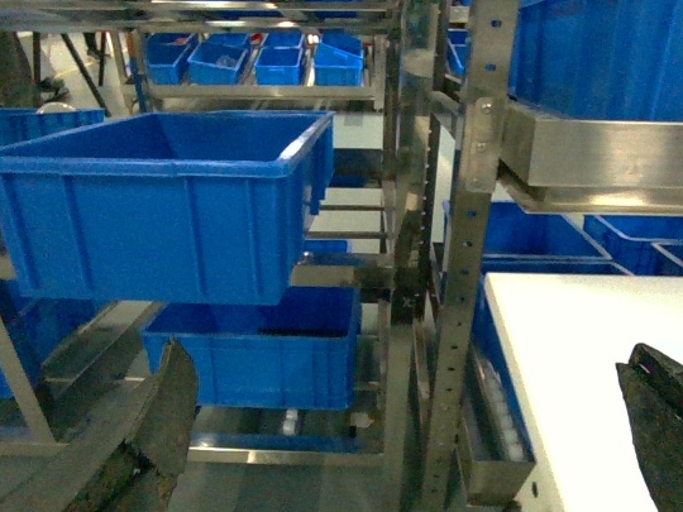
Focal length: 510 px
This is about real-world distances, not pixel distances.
Straight-line distance, the spot at pixel <154, 392> to the spot at pixel <165, 123>: 99.3 cm.
The photo places the spot at pixel <154, 392> at a depth of 8.8 cm.
Measured point to point, the spot at pixel <469, 374> and the spot at pixel <23, 249> are 78.7 cm apart.
From the viewpoint of this photo, the spot at pixel <165, 123> is 99.1 cm away.
